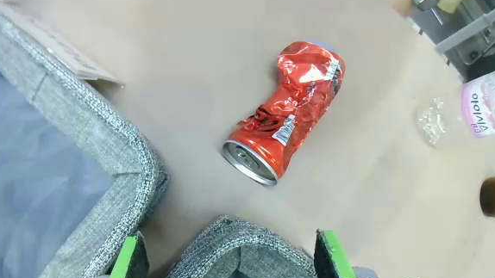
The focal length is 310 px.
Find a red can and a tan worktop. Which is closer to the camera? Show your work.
Red can: pixel (288, 114), depth ≈ 23.6 cm
Tan worktop: pixel (204, 24), depth ≈ 27.6 cm
Compare the depths: 23.6 < 27.6
Closer to the camera: red can
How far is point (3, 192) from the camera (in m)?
0.226
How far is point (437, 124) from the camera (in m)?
0.305
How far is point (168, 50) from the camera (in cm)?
26.8
